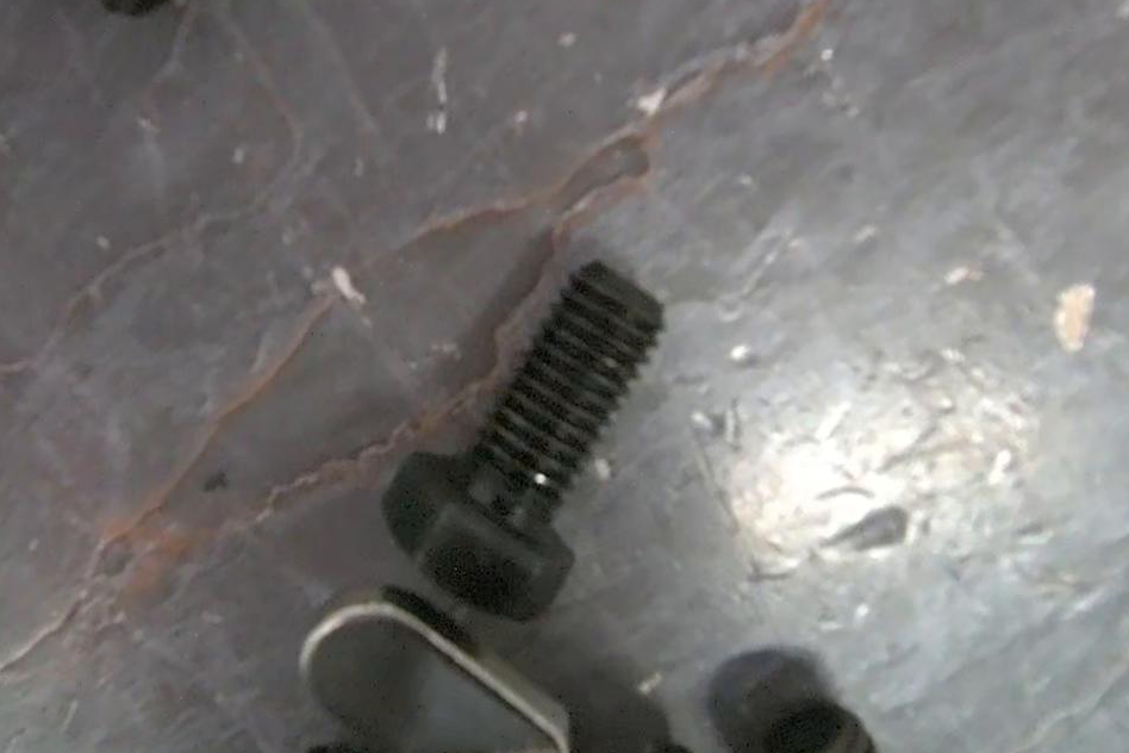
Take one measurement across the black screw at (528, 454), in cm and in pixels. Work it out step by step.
Physical size ≈ 3.2 cm
Opposite edges: (441, 586), (640, 287)
Size in the image = sqrt((640 - 441)^2 + (586 - 287)^2) = 359 px
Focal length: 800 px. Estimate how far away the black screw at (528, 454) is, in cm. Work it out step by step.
Depth = focal length * physical size / size in the image = 800 * 3.2 / 359 = 7.1 cm
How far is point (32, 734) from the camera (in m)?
0.099
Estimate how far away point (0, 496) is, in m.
0.093
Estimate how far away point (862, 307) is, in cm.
8.5
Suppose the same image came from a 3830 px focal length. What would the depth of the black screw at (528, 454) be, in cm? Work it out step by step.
Depth = focal length * physical size / size in the image = 3830 * 3.2 / 359 = 34.1 cm
